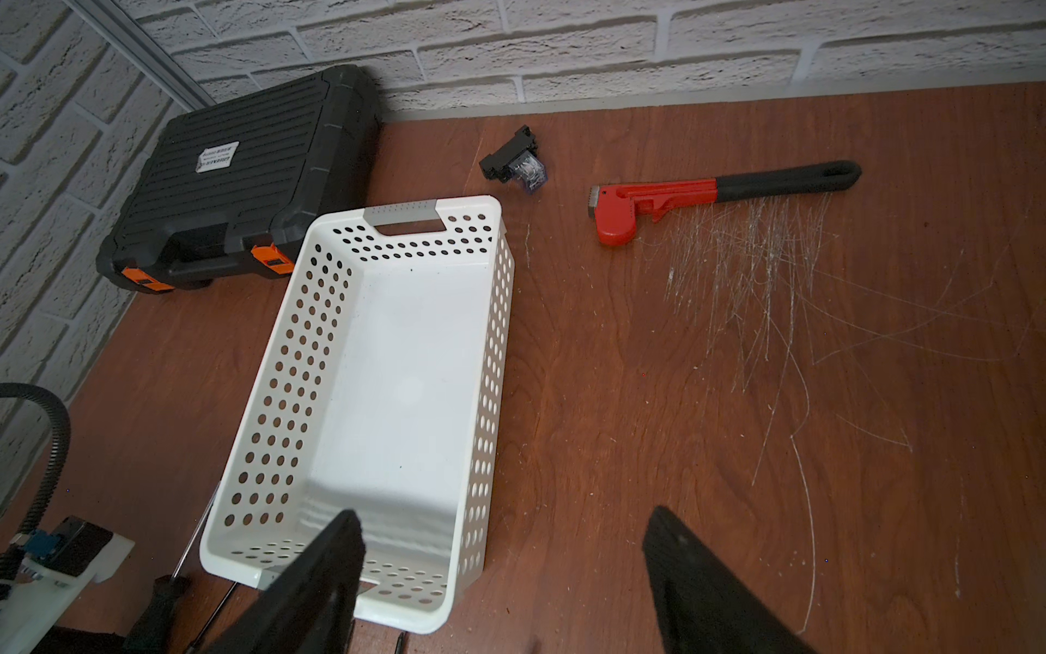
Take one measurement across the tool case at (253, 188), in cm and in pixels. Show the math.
Actual span ≈ 38.8 cm
Edges: (108, 235), (375, 149)
Apparent span = sqrt((375 - 108)^2 + (235 - 149)^2) = 281 px
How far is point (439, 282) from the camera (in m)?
0.402
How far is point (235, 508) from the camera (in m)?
0.309
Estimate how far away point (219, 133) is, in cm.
52.7
